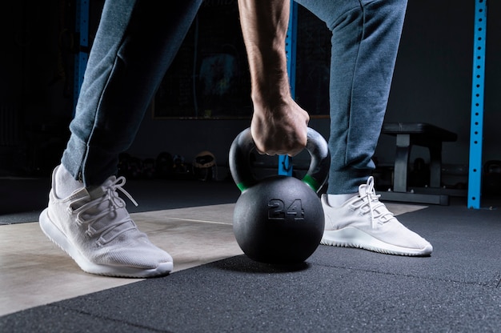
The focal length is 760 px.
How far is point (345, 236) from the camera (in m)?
1.847
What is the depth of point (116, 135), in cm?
139.2
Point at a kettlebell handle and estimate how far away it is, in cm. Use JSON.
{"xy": [249, 146], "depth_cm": 150.5}
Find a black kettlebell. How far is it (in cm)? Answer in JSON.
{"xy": [278, 205], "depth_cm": 150.1}
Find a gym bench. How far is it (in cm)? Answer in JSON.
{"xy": [402, 161], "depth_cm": 397.9}
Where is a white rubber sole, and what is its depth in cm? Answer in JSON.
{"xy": [92, 266], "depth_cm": 144.8}
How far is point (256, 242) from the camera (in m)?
1.516
